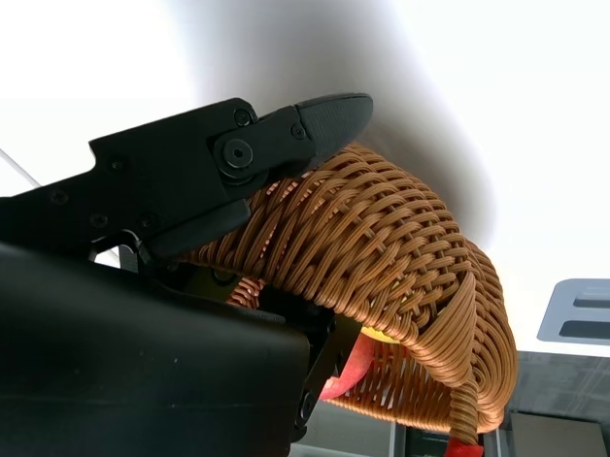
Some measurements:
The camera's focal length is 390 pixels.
Query: Tell me which of the surface at [119, 223] and the surface at [494, 95] is more distant from the lens.
Result: The surface at [494, 95].
Query: Now find how far the surface at [119, 223] is from the surface at [578, 46].
Result: Around 18.2cm.
Query: Any idea how far the surface at [63, 19] is from the surface at [512, 28]?
Result: Around 20.7cm.
Query: How far into the scene is the surface at [578, 46], counting from the camera?
Result: Around 15.3cm.
Query: Depth estimate for the surface at [370, 50], please.
Result: Around 17.1cm.
Query: Does the surface at [568, 14] appear deeper in the image than the surface at [63, 19]? Answer yes or no.
Result: No.
Query: Please report the distance between the lens and the surface at [512, 28].
Result: Around 15.3cm.
